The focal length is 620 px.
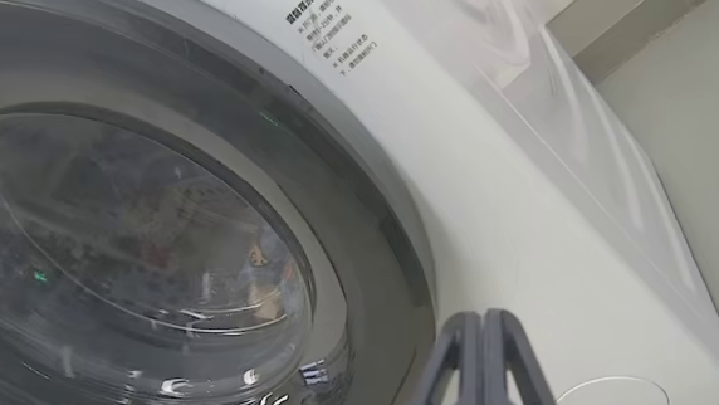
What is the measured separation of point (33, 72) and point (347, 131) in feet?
0.554

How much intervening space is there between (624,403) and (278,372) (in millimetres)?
284

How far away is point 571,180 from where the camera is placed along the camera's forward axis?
1.303ft

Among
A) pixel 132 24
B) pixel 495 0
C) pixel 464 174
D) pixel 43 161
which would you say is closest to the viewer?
pixel 132 24

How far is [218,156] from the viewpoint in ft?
1.193

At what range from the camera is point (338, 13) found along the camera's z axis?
33.4 centimetres

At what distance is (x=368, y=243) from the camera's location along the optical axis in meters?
0.361

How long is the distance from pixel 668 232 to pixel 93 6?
481 mm

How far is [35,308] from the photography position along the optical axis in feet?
1.800

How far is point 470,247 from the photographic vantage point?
0.404 metres

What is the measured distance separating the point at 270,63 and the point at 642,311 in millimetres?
299

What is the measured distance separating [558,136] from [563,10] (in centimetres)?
74.2

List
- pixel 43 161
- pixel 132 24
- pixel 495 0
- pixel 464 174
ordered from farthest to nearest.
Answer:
pixel 495 0
pixel 43 161
pixel 464 174
pixel 132 24

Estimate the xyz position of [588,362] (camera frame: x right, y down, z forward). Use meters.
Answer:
(0.177, 0.125, 0.449)

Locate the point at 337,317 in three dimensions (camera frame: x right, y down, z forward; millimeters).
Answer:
(-13, 77, 413)

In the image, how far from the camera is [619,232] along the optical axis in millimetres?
410

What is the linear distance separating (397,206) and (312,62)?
93mm

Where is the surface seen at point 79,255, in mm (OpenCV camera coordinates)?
(-226, 45, 542)

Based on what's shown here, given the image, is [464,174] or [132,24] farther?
[464,174]

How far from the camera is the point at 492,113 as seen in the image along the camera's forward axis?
1.165ft

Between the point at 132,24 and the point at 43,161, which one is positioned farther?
the point at 43,161

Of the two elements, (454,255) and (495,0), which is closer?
(454,255)

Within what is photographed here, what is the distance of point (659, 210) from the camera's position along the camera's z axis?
0.560 metres
